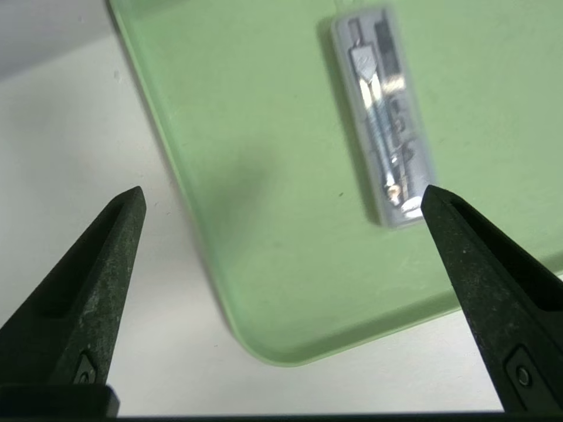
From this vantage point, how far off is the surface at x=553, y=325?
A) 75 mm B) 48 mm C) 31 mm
A
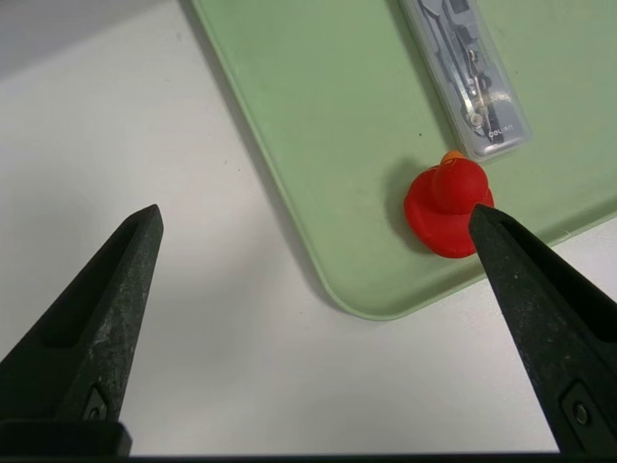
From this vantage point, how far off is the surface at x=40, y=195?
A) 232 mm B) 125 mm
A
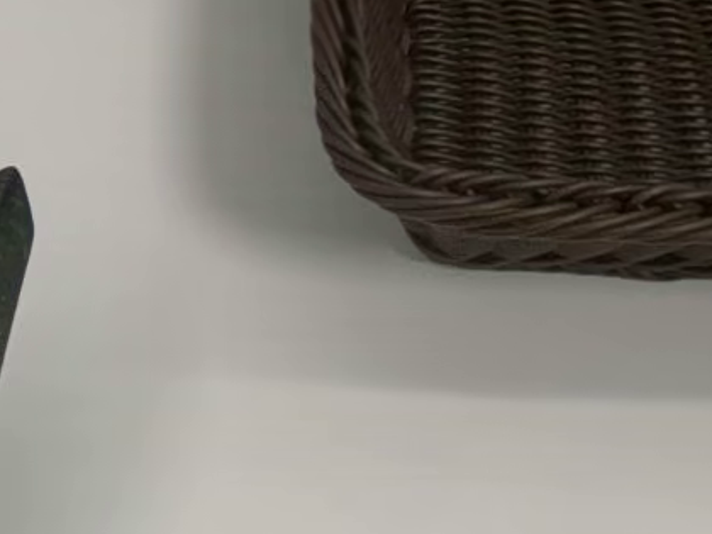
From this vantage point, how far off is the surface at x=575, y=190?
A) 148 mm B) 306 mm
B
